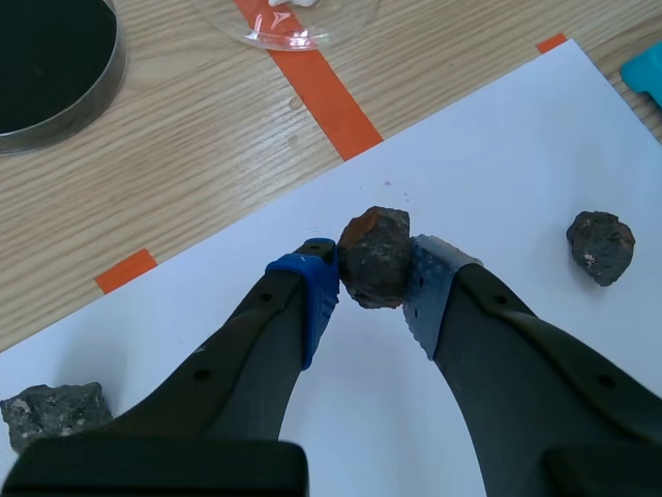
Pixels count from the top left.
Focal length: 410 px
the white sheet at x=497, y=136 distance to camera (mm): 178
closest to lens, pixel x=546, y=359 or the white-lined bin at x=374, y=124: no white-lined bin in view
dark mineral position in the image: x=600, y=247
